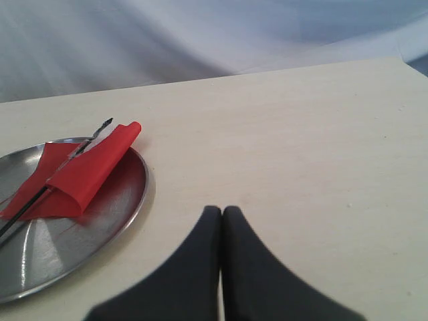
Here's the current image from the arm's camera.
[request] How far away does pixel x=138, y=246 sit from the point where this was shot, in inches? No need to be exact. Digits only.
[reply] 12
[request] Is the distance from the camera to pixel x=108, y=80 smaller than the distance from the camera to pixel x=353, y=195?
[reply] no
[request] What's the camera depth reading for the tray at x=128, y=201, in inches? No need to be exact. Digits only.
[reply] 14
